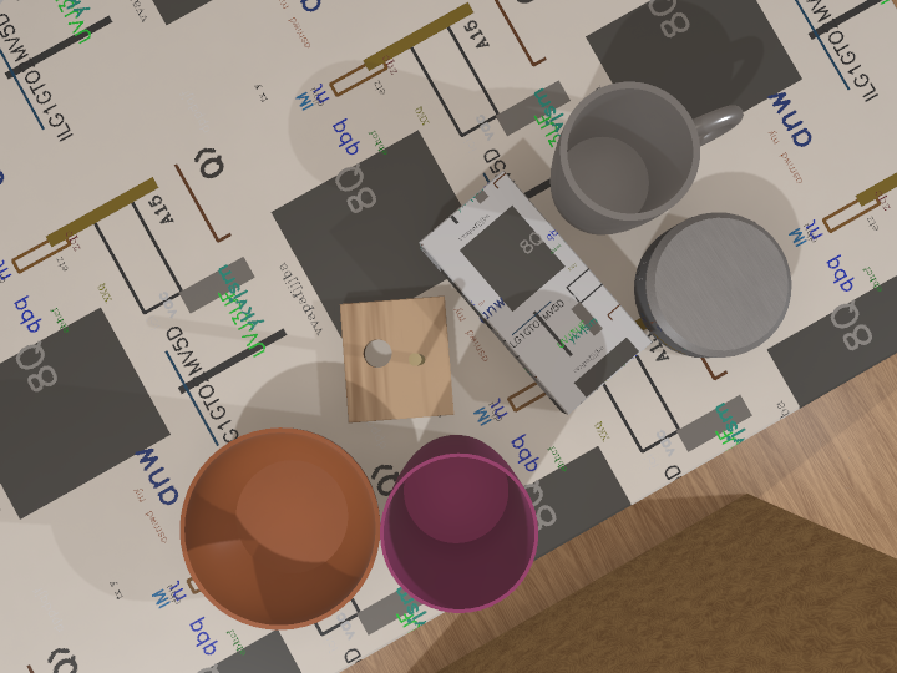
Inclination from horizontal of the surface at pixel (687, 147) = 88°
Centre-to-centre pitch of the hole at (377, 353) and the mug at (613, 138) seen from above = 7 inches
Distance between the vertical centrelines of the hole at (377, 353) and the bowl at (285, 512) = 4 inches
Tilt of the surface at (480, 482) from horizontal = 0°
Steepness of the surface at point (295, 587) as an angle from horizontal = 43°
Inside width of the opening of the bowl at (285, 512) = 4 inches
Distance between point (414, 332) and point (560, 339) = 3 inches
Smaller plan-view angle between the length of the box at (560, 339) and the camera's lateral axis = 49°
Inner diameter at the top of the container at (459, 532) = 3 inches
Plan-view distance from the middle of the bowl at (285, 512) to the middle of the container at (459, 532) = 4 inches
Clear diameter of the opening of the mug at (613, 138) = 3 inches
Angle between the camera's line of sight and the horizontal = 88°
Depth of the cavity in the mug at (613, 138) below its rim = 3 inches
